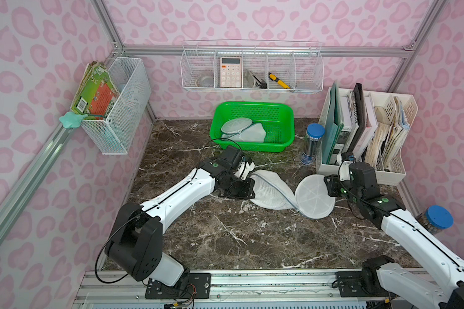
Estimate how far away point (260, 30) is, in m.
0.929
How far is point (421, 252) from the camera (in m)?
0.478
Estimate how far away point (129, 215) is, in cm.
44.4
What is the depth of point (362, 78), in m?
1.097
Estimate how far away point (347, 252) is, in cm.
81.5
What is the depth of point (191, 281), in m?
0.753
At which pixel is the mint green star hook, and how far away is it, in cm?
(70, 120), 63.9 cm
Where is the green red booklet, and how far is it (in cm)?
(96, 94), 74.7 cm
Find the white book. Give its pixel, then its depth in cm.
(370, 111), 89.0 cm
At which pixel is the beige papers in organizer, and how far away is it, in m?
(389, 123), 0.930 m
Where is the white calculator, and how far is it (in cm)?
(231, 77), 96.4 cm
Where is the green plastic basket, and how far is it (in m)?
(264, 125), 1.199 m
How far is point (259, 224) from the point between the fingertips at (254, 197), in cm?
12.6
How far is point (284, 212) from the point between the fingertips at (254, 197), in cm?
16.2
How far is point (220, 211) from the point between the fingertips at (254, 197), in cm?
17.4
